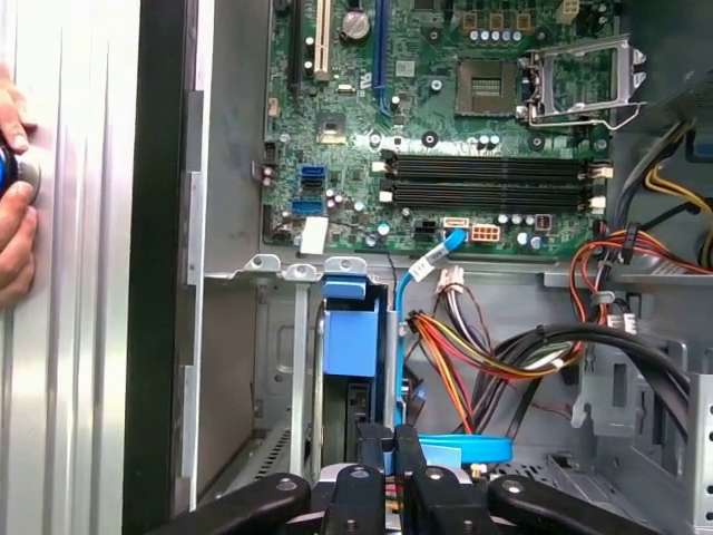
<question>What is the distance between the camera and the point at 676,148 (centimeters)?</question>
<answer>Roughly 29.1 cm.</answer>
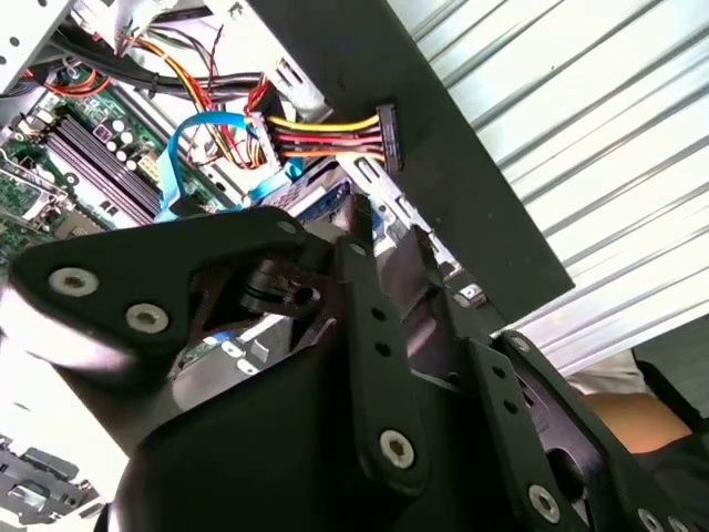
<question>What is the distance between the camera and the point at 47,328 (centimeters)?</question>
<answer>Roughly 6.2 cm.</answer>
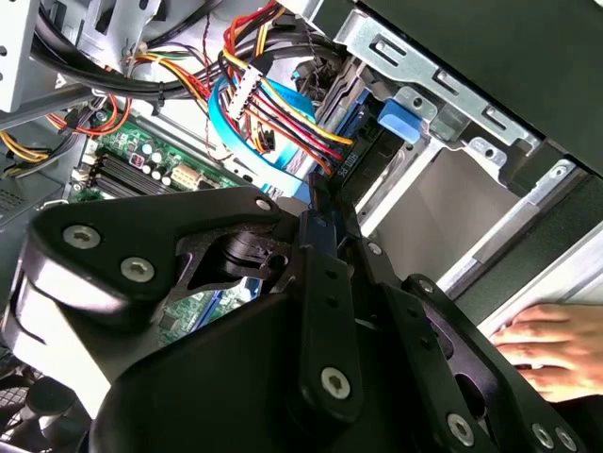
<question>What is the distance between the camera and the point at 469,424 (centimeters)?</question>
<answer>Roughly 6.9 cm.</answer>
